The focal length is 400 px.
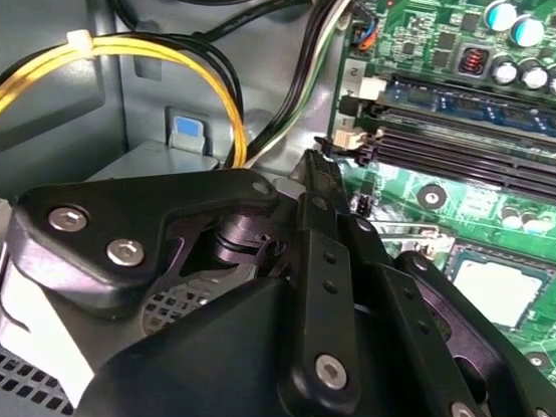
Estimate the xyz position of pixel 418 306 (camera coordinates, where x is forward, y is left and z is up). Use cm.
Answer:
(9.0, -3.2, -2.3)

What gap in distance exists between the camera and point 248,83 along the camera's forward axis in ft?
0.59

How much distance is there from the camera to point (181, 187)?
0.314 ft

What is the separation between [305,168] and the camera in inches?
5.98

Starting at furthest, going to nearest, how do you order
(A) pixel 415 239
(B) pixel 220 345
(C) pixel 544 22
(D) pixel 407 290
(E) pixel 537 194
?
(A) pixel 415 239 → (E) pixel 537 194 → (C) pixel 544 22 → (D) pixel 407 290 → (B) pixel 220 345

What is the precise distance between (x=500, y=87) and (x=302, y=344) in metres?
0.12

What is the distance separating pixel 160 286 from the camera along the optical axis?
0.09m

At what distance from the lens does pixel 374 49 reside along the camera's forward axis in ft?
0.48

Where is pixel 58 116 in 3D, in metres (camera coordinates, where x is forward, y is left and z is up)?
(0.169, 0.093, 0.039)

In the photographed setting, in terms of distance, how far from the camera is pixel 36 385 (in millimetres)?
99

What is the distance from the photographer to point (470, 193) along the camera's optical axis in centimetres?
16.2

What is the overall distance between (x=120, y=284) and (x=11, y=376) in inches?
2.34

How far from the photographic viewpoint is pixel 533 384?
0.09m

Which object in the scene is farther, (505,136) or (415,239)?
(415,239)

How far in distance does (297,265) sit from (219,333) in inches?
1.03

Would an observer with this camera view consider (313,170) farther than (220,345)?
Yes

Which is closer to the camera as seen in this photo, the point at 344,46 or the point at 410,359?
the point at 410,359

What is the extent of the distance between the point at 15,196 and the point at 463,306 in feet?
0.57

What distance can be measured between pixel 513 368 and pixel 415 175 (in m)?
0.09

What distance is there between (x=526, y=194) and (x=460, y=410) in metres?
0.11

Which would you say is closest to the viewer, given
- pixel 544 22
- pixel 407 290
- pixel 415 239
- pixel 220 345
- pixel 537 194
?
pixel 220 345

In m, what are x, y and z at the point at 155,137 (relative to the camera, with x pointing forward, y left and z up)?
(0.211, 0.065, 0.038)

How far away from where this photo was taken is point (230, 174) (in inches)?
4.39
